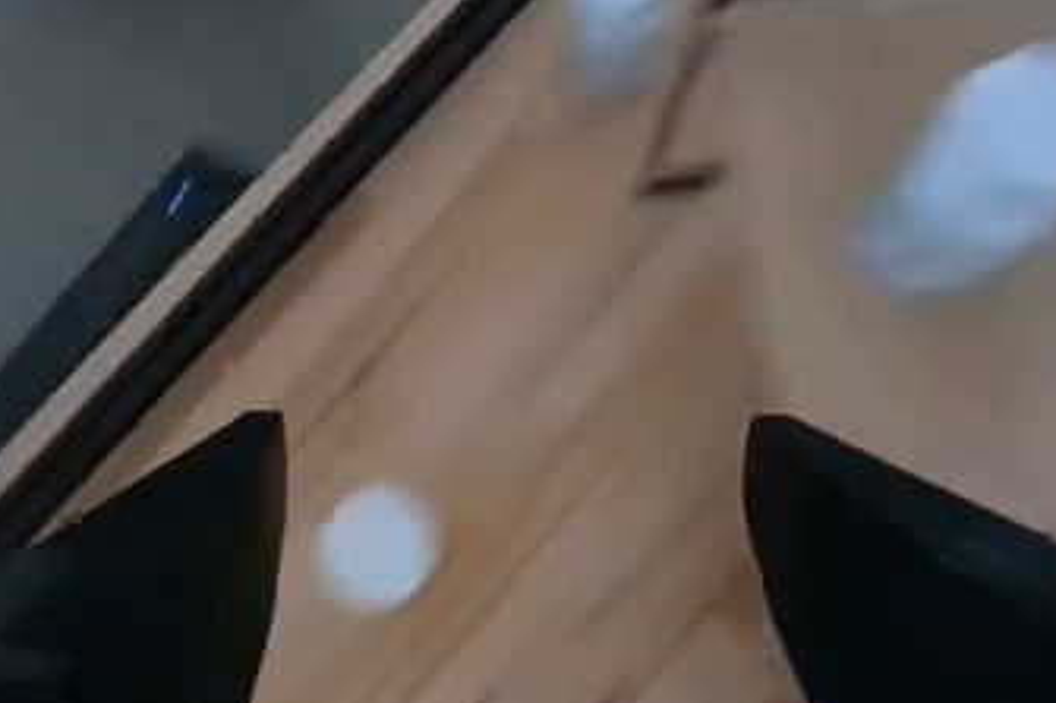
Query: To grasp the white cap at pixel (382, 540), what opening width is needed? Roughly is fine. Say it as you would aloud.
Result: Five centimetres
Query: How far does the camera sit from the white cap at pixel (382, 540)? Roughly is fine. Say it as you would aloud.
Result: Thirty-nine centimetres
